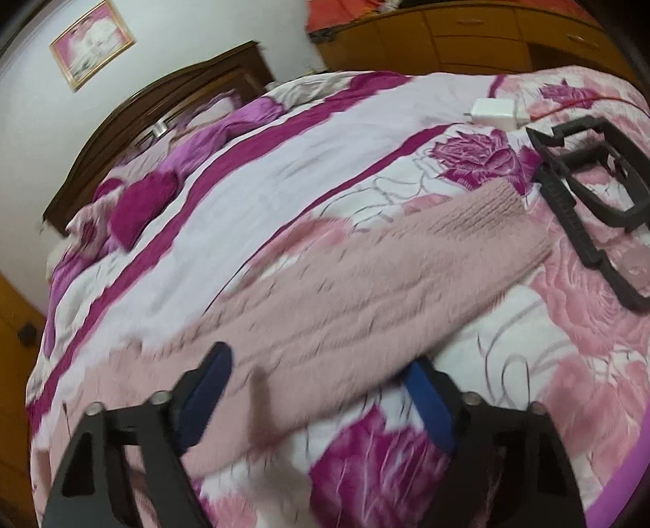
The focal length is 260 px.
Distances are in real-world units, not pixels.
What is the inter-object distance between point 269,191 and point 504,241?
20.3 cm

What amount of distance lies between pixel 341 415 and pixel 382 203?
0.439 feet

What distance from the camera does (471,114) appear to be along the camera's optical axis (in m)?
0.221

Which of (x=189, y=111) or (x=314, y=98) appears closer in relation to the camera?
(x=314, y=98)

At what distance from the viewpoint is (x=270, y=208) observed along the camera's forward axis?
0.720 ft

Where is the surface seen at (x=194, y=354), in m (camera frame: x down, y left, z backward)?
(0.071, 0.103, -0.173)

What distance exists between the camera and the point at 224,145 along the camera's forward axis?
527 mm

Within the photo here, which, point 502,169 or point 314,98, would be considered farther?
point 314,98

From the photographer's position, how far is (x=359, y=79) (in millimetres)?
490

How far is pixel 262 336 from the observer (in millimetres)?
143

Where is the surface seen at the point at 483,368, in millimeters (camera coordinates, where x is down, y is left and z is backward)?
(43, -68, -87)

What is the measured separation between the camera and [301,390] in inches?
4.23

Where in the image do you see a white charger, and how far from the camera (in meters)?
(493,112), 0.201 meters

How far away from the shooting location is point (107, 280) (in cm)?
47.2

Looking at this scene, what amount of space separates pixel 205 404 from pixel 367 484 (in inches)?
2.83

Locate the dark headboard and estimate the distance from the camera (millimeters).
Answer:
(157, 114), 1260 millimeters

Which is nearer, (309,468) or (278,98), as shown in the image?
(309,468)

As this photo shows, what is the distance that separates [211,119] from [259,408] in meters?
1.612

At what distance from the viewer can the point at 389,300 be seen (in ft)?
0.384
